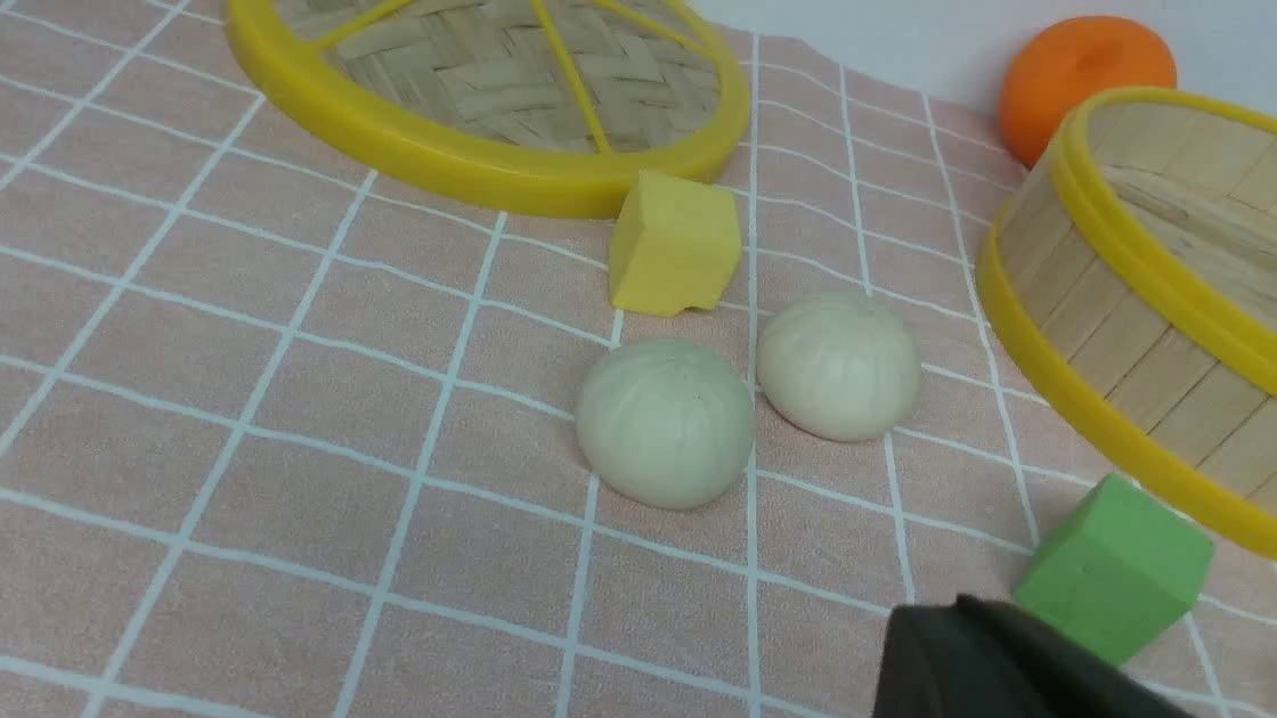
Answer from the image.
1. Give me the width of the yellow block at (676, 231), please. Use cm. Round it.
4 centimetres
2. At what distance from the camera does the yellow block at (676, 231) appear? Use cm. Round it.
33 centimetres
3. Distance, the yellow block at (676, 231) to the basket at (1127, 266)? Use cm. Round it.
15 centimetres
4. Could you estimate how far the basket at (1127, 266) is from the camera? Use cm. Round it.
35 centimetres
